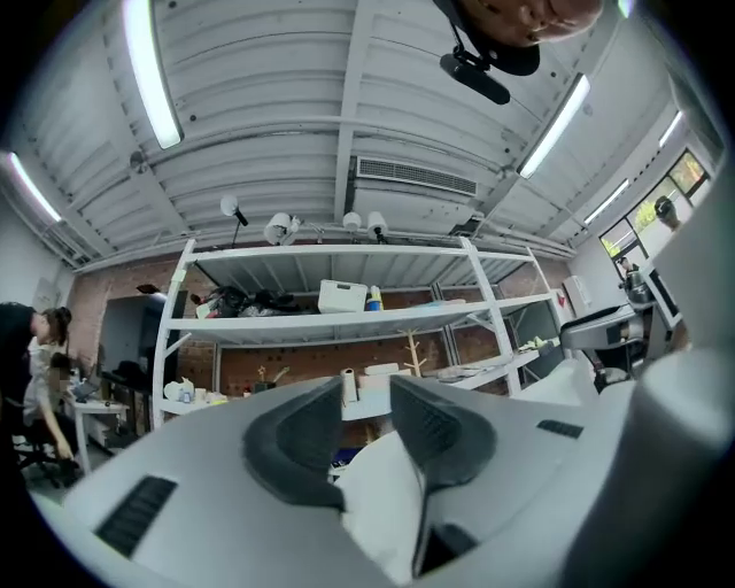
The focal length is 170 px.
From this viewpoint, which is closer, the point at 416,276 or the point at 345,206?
the point at 416,276

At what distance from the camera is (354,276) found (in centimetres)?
129.3

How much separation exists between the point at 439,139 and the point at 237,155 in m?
1.784

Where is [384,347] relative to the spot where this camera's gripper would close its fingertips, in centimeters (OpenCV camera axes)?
(13.1, 39.4, 129.1)

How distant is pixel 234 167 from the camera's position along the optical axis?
113.3 centimetres

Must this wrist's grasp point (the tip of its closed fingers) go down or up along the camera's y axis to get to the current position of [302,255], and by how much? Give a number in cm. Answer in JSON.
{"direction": "up", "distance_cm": 27.0}

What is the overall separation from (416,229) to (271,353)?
187.0 cm

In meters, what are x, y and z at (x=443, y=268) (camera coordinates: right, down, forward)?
(0.637, -0.216, 1.362)

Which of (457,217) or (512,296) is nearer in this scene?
(457,217)

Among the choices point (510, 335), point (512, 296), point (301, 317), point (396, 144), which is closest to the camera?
point (301, 317)

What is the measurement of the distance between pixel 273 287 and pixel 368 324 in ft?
2.772

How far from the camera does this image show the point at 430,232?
1901 mm

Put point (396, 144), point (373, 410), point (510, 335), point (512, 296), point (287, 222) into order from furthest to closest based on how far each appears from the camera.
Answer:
point (512, 296) > point (510, 335) > point (396, 144) > point (287, 222) > point (373, 410)

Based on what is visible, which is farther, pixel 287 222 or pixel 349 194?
pixel 349 194

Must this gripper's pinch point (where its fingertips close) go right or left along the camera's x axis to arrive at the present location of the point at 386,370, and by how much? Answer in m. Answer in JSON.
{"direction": "right", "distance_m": 0.083}

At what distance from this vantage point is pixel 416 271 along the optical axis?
4.447 ft

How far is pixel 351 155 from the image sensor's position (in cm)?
130.1

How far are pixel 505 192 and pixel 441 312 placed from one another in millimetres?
1871

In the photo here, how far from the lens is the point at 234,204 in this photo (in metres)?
0.939

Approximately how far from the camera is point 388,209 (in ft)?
5.101

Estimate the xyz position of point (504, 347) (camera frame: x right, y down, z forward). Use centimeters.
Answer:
(83.6, 32.6, 86.6)

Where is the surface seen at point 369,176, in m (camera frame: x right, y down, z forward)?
(0.015, -0.949, 1.233)

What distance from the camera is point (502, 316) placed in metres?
1.662

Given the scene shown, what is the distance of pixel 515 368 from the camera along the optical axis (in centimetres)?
81.9

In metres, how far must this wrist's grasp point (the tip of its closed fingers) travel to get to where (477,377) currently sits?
0.950

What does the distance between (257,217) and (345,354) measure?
179.6 cm

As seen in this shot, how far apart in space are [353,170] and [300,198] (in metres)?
0.642
